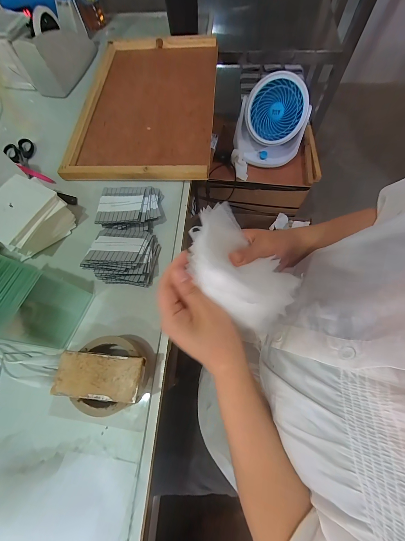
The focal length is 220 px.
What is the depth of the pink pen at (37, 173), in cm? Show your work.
Edge pixels: (17, 166), (55, 183)
Actual size across the line of sight: about 8.7 cm
Size in the image = sqrt((55 - 17)^2 + (183 - 166)^2) = 42 px
Distance = focal length * actual size / size in the image = 220 * 8.7 / 42 = 45.6 cm
